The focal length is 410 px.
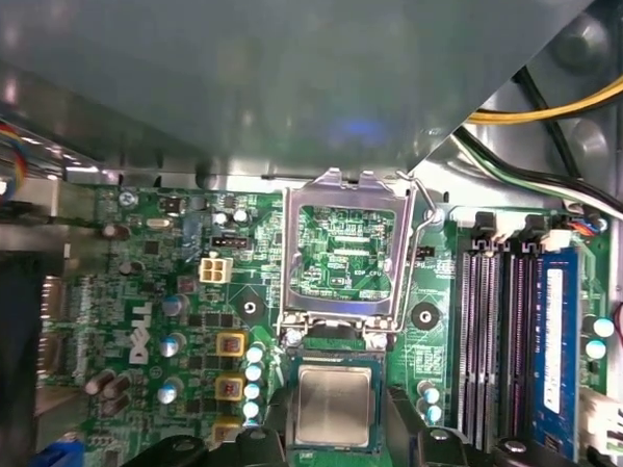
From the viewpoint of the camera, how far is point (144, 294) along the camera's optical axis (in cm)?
17.8

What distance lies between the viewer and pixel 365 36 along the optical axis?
0.223 ft

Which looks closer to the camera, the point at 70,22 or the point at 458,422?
the point at 70,22

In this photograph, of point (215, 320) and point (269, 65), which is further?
point (215, 320)

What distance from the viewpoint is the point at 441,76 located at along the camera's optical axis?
0.261ft

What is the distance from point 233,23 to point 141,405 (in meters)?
0.16

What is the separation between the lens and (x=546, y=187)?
175 mm

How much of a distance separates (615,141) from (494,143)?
0.06 metres

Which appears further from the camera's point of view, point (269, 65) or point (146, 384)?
point (146, 384)

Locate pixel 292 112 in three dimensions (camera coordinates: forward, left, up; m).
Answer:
(0.105, 0.005, 0.031)

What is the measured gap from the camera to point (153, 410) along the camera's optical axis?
174mm

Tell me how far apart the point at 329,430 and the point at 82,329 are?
114 millimetres

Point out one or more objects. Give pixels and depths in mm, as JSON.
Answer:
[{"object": "cpu", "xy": [335, 407], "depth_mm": 167}, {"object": "green motherboard", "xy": [141, 301], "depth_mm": 178}, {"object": "grey box", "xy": [245, 72], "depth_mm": 84}]

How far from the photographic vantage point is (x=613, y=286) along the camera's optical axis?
180 millimetres

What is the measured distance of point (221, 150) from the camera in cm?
14.6

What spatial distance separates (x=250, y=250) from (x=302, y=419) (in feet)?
0.24

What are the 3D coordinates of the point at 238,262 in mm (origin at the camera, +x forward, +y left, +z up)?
(179, 31, -13)

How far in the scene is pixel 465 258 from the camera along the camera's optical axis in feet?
0.57
